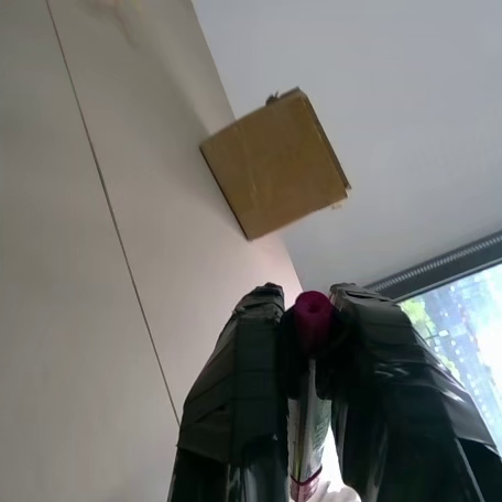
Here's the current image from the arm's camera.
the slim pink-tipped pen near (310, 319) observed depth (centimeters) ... 8
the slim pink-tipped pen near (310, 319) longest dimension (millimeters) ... 11
